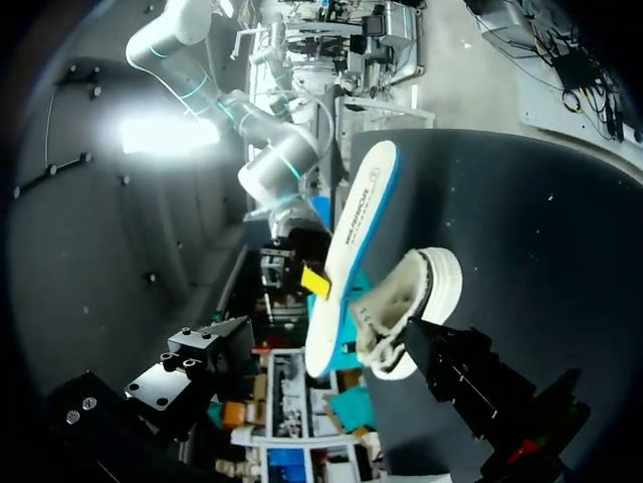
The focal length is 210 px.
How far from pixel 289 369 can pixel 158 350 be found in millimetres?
2020

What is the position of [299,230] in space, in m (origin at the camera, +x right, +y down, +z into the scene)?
(-0.040, -0.024, 0.298)

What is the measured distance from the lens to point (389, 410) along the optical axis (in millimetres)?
360

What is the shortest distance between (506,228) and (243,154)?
5.271m

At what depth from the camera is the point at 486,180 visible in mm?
154

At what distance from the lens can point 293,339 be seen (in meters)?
2.723

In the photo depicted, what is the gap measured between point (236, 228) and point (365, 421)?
5.020m

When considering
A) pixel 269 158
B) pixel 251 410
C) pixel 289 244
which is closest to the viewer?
pixel 289 244

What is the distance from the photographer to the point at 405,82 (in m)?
1.383

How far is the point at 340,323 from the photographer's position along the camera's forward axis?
0.172 meters

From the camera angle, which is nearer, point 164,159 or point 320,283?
point 320,283

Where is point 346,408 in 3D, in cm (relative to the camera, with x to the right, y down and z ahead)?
(15.5, 136.2, 143.4)

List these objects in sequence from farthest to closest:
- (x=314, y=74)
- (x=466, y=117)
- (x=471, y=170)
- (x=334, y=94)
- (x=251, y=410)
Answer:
(x=314, y=74)
(x=251, y=410)
(x=334, y=94)
(x=466, y=117)
(x=471, y=170)

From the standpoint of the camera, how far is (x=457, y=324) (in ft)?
0.656

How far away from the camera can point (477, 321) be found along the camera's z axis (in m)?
0.168

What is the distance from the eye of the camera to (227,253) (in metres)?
4.368

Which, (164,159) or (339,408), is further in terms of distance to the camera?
(164,159)

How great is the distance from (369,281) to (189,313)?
3.576 metres

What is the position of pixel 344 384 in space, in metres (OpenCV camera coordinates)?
(0.180, 1.522, 2.013)

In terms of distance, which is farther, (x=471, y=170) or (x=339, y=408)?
(x=339, y=408)

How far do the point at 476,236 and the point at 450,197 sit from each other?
6.2 centimetres

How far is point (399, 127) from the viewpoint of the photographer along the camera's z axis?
1.599m

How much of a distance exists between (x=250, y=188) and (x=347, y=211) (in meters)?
0.257
